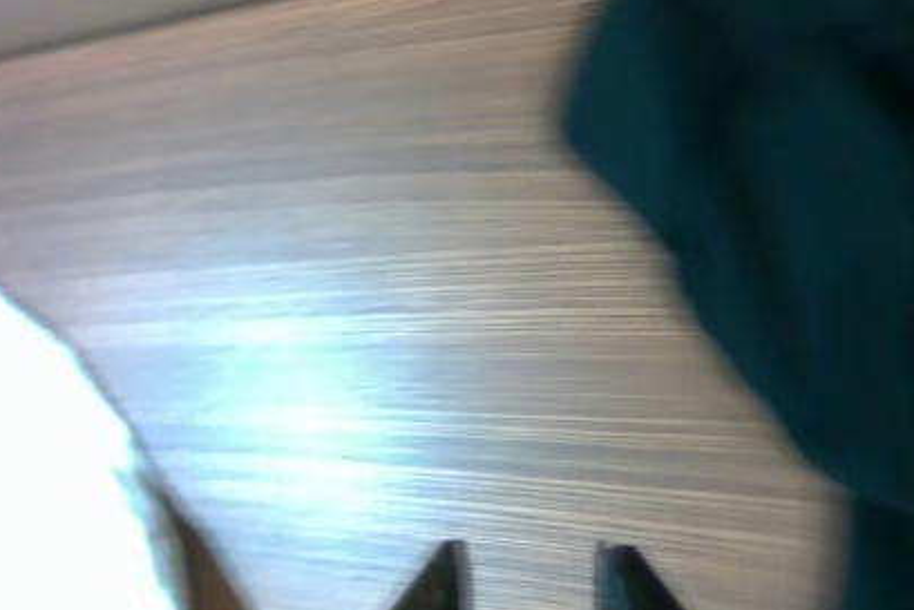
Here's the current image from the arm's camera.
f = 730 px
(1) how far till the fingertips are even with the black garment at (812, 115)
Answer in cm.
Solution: about 17.0cm
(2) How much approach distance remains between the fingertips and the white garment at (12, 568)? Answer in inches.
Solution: about 8.3in
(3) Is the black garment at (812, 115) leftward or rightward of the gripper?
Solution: right
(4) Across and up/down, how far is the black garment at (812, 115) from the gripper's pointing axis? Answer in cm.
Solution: 8.5cm right and 3.1cm up
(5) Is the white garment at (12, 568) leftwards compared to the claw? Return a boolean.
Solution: true
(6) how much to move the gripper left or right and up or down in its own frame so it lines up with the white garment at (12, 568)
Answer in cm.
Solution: 28.1cm left and 20.6cm down
